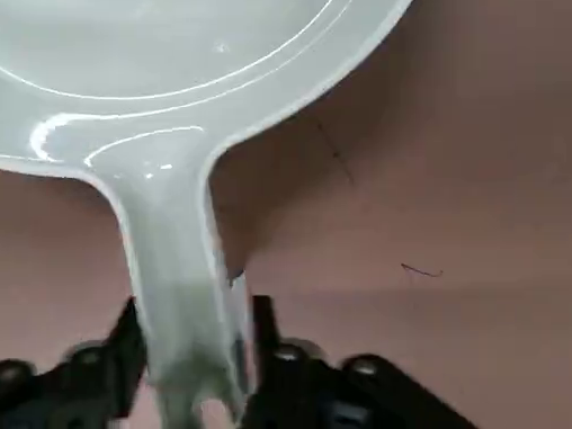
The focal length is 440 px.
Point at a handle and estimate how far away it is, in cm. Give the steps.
Location: (152, 176)
Opposite edges: (142, 134), (210, 398)
Apparent size = sqrt((210 - 142)^2 + (398 - 134)^2) = 273 px
Real size: about 9.1 cm
Depth = focal length * real size / apparent size = 440 * 9.1 / 273 = 14.7 cm
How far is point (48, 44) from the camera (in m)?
0.179
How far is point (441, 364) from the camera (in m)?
0.226
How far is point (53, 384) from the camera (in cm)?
9.9
